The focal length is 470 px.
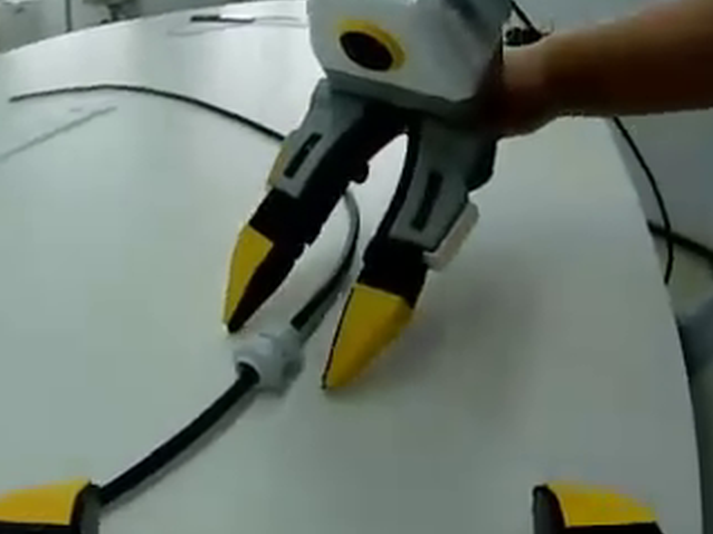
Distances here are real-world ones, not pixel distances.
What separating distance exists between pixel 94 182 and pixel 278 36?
0.715m

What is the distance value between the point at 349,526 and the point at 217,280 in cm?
15.2

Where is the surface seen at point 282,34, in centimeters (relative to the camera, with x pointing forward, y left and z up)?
(92.3, 15.0, 50.2)

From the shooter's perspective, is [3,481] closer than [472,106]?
Yes

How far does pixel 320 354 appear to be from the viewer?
0.223m

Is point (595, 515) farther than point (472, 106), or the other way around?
point (472, 106)

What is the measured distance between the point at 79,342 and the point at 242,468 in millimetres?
105

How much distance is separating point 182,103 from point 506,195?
35.8 cm

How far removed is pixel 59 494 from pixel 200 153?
0.342m

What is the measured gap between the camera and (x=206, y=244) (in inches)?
10.96

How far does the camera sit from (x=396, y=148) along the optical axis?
44.7 centimetres

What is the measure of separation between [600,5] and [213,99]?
2140mm

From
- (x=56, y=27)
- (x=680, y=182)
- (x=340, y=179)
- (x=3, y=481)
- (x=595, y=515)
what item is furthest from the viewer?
(x=56, y=27)

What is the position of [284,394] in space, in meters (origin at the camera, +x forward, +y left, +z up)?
(0.201, 0.031, -0.056)

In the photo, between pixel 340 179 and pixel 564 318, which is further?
pixel 564 318

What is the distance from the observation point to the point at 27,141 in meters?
0.372

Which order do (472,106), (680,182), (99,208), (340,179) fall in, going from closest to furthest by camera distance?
(472,106)
(340,179)
(99,208)
(680,182)

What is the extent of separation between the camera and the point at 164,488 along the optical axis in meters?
0.153

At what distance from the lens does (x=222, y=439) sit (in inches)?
6.93

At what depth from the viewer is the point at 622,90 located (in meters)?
0.240

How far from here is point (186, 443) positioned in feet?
0.537

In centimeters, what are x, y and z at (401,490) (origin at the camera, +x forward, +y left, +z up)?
(17.1, -1.9, -8.7)

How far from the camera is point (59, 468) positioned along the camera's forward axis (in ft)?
0.481
